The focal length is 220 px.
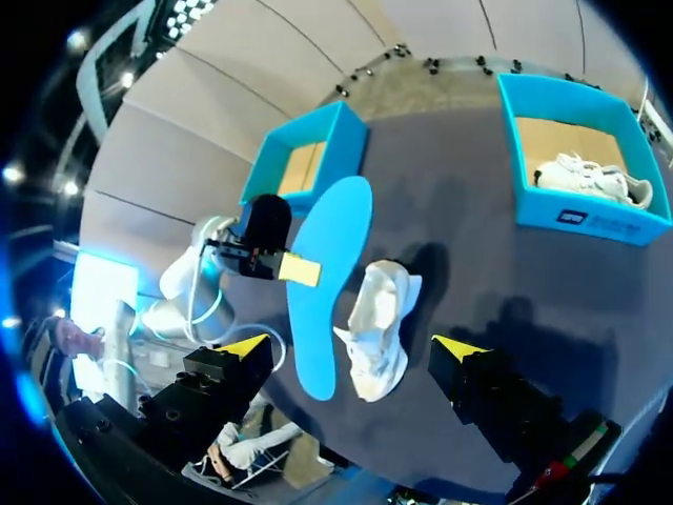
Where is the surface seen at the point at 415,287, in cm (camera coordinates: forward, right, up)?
(41.9, 12.5, -5.7)

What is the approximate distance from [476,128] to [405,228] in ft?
1.065

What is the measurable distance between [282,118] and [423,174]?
7.051 ft

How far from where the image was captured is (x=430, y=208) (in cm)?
45.4

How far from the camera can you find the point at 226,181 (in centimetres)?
156.0

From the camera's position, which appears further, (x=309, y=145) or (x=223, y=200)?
(x=223, y=200)

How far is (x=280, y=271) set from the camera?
0.213 meters

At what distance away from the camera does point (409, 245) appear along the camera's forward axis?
0.465 m

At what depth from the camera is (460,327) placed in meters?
0.370

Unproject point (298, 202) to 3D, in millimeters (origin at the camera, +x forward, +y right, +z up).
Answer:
(541, -137, 143)

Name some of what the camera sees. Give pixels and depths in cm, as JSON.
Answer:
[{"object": "insole", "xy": [327, 264], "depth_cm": 20.8}]

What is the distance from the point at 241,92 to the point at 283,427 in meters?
2.956

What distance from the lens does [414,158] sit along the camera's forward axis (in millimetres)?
498

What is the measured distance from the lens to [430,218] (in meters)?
0.450

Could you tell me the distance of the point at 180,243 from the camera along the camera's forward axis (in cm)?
145.2

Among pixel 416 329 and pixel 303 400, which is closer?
pixel 416 329

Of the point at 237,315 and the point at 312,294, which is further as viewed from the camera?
the point at 237,315

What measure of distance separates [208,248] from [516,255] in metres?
0.551
